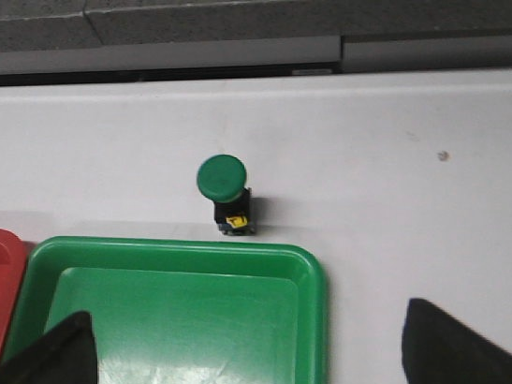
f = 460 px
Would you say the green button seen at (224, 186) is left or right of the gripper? left
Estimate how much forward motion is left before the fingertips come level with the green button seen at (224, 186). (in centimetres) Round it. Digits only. 22
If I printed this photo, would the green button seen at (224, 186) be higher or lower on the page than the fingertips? higher
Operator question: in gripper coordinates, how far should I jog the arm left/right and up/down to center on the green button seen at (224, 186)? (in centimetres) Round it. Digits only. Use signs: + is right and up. [-2, -3]
